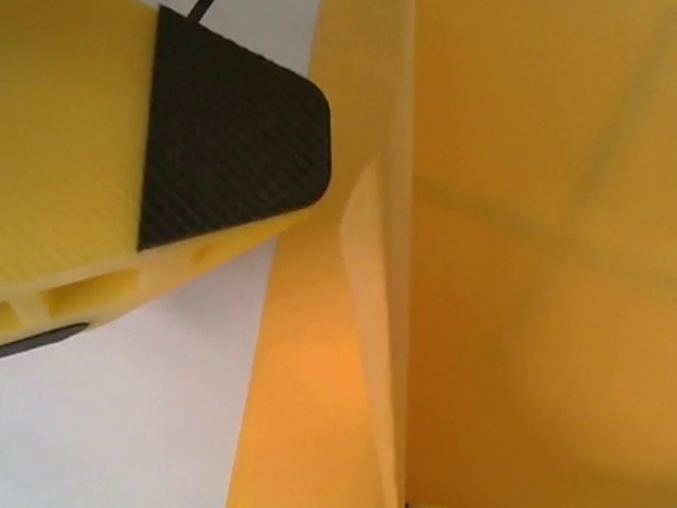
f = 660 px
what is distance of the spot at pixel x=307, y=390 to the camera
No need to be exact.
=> 5 inches
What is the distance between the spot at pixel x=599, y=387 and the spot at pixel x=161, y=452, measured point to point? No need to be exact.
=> 3 inches
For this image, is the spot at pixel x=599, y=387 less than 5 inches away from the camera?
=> yes
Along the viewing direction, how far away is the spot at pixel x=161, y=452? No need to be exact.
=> 5 inches
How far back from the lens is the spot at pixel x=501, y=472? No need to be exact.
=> 4 inches
